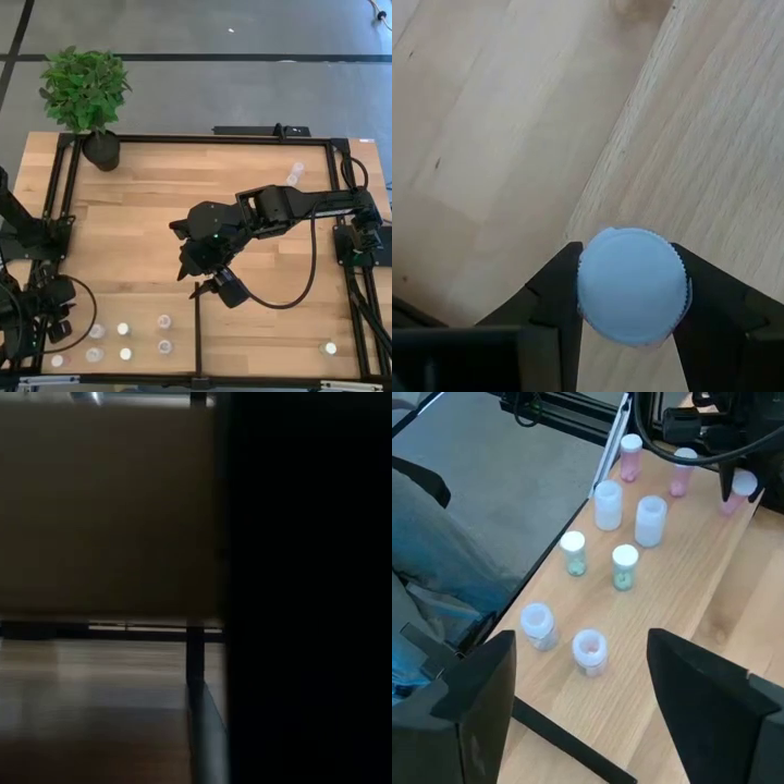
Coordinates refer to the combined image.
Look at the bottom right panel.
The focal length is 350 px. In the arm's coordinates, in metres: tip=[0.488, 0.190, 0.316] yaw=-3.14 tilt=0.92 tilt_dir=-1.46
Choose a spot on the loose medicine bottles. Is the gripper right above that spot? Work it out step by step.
Loose medicine bottles: at (607, 507)
Going straight down, the gripper lands at: (607, 749)
Offset right in the picture ~ 0.020 m
Offset up in the picture ~ 0.263 m
Picture right, in the arm's axes = (cos(yaw), sin(yaw)) = (cos(-3.14), sin(-3.14)) = (-1.000, -0.002)
Picture up, in the arm's axes = (-sin(yaw), cos(yaw)) = (0.002, -1.000)
Move = offset right * picture right + offset up * picture up = 0.020 * (-1.000, -0.002) + 0.263 * (0.002, -1.000) = (-0.019, -0.263) m
Goal = tip + move = (0.488, 0.190) + (-0.019, -0.263) = (0.469, -0.073) m
Distance to move = sqrt((-0.019)**2 + (-0.263)**2) = 0.264 m
Lined up (within 0.02 m)? 0.264 >= 0.02, so no
